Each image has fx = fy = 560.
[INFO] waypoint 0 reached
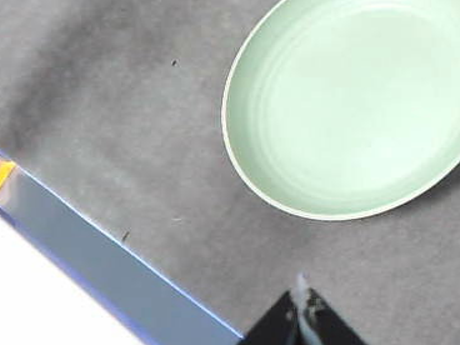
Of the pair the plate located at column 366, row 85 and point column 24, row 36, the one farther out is point column 24, row 36.
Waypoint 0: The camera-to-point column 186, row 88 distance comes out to 0.49 metres.
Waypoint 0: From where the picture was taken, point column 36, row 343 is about 0.46 metres away.
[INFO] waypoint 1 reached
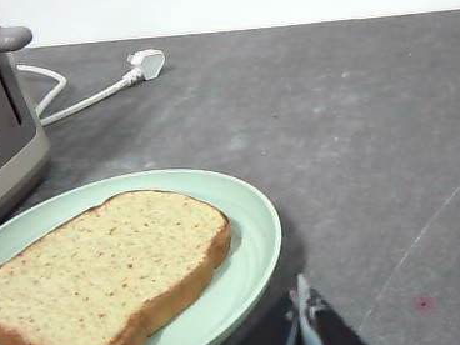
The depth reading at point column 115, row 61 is 0.75 metres.
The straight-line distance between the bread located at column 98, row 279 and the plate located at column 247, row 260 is 0.08 metres.
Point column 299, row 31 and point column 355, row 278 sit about 0.49 metres from each other.
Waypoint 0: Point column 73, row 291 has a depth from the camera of 0.46 metres.
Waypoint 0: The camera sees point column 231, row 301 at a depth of 0.39 metres.
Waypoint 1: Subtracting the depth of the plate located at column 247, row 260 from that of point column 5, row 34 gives 0.07 metres.
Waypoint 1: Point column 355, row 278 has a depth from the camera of 0.31 metres.
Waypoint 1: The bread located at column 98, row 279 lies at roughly 0.32 metres from the camera.
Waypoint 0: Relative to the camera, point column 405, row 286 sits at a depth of 0.33 metres.
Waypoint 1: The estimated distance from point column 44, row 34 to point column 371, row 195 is 0.64 metres.
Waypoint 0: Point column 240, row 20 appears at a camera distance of 0.48 metres.
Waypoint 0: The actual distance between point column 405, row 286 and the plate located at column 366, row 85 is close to 0.15 metres.
